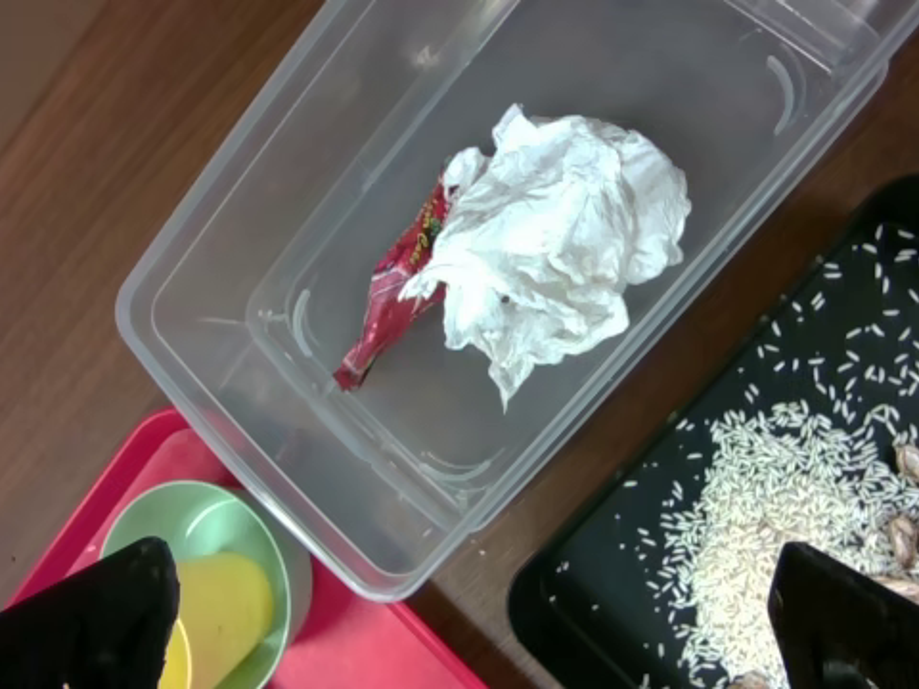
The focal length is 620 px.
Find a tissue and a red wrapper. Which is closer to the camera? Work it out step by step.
Tissue: at (561, 232), depth ≈ 29.2 cm
Red wrapper: at (391, 314), depth ≈ 32.8 cm
Comparison: 29.2 < 32.8
Closer to the camera: tissue
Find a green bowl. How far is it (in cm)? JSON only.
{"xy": [192, 513], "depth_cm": 34.2}
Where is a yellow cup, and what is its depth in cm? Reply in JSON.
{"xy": [224, 613], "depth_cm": 29.9}
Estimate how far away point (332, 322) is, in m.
0.356
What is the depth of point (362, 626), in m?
0.342
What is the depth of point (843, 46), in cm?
29.7
